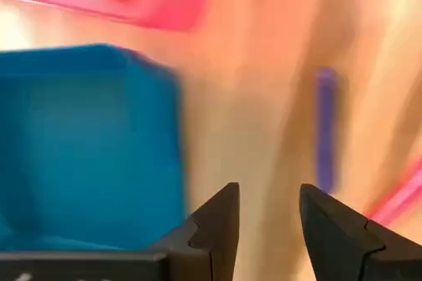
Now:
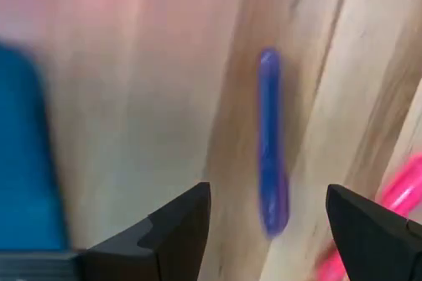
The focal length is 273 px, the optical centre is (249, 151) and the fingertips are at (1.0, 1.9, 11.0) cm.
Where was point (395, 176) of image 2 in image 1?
[419, 160]
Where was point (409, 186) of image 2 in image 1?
out of view
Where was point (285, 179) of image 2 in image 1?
[336, 158]
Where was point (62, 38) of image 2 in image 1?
[197, 62]
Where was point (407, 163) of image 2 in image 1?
out of view
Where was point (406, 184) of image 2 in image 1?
out of view
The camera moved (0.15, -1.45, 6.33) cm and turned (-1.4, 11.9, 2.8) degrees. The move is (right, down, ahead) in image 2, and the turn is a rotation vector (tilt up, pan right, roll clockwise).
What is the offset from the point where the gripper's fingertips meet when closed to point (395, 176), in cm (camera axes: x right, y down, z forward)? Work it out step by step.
In image 1: (419, 160)
Lens distortion: small
Corrected for the turn = (419, 160) rotated by (1.4, -11.9, -2.8) degrees = (348, 147)
Parallax in x = 348 - 395 = -47 px
Pixels from centre = 348 - 249 = 99 px
Depth = (focal length * move right - pixels from centre * move ahead) / parallax = (273 * 0.15 - 99 * 6.33) / (-47) = (40.95 - 626.67) / (-47) = -585.72 / (-47) = 12.5 cm
Right of the camera = (x - centre x) * depth / focal length = (395 - 249) * 12.5 / 273 = 6.7 cm
Down from the camera = (y - centre y) * depth / focal length = (176 - 151) * 12.5 / 273 = 1.1 cm
From the fingertips = (right, down, depth) - fingertips = (6.7, 1.1, 12.5) - (1.0, 1.9, 11.0) = (5.7, -0.8, 1.5) cm
Between the fingers? no
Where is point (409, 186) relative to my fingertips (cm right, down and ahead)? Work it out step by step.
In image 1: out of view, so can't triangulate
Depth by eye: about 12.5 cm
Right of the camera = (x - centre x) * depth / focal length = (409 - 249) * 12.5 / 273 = 7.3 cm
Down from the camera = (y - centre y) * depth / focal length = (186 - 151) * 12.5 / 273 = 1.6 cm
From the fingertips = (right, down, depth) - fingertips = (7.3, 1.6, 12.5) - (1.0, 1.9, 11.0) = (6.3, -0.3, 1.5) cm
Between the fingers? no
